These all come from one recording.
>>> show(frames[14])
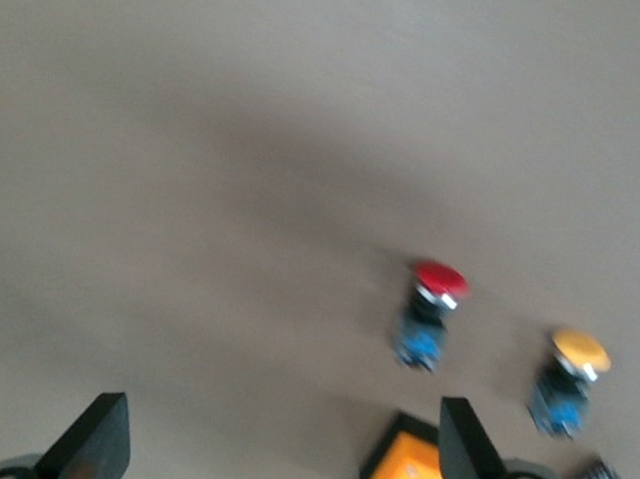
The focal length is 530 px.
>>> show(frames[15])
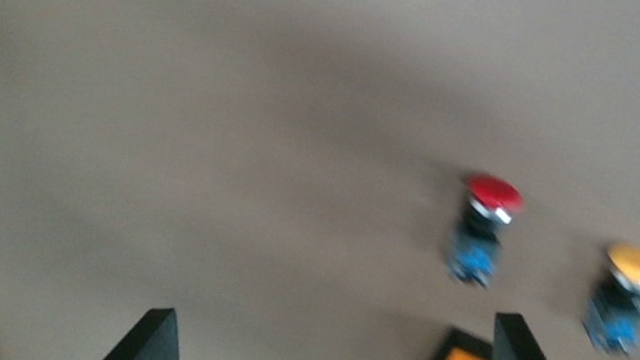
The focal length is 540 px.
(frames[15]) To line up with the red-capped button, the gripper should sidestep right.
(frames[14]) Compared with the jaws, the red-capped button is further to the right in the image.
